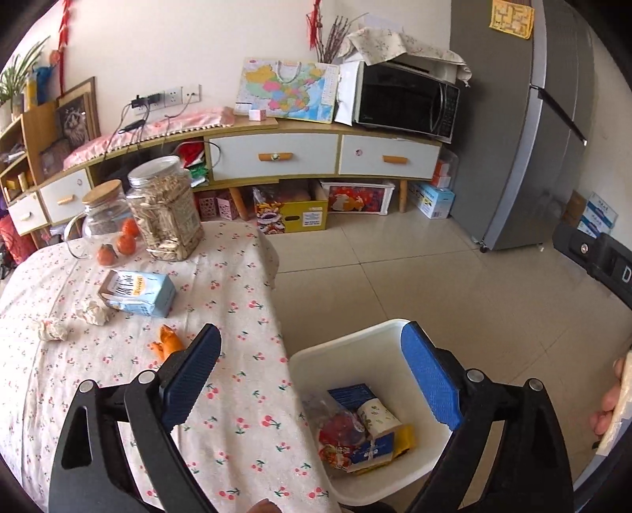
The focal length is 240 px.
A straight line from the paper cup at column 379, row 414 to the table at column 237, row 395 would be 30.8 cm long.
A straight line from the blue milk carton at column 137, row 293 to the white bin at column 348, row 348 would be 30.1 cm long.
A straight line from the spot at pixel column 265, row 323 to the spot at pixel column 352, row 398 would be 27.8 cm long.
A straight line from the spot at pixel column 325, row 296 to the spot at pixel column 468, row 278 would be 57.8 cm long.
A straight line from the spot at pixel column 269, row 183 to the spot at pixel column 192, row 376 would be 87.3 cm long.
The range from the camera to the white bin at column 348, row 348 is 32.9 cm.
